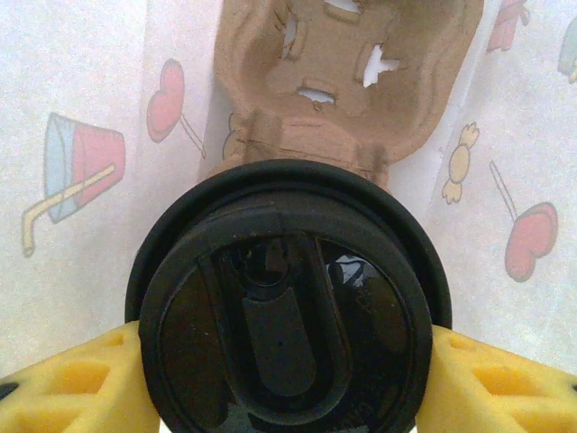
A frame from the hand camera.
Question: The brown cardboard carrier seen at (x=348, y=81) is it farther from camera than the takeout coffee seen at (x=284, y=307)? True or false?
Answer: True

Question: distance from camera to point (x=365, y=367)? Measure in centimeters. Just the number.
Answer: 8.1

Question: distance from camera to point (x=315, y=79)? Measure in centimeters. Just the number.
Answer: 19.0

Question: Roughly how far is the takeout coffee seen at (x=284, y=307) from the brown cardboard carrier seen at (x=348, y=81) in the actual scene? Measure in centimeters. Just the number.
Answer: 14.8

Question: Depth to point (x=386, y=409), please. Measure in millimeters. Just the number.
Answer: 82

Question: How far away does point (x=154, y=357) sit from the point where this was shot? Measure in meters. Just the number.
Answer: 0.082

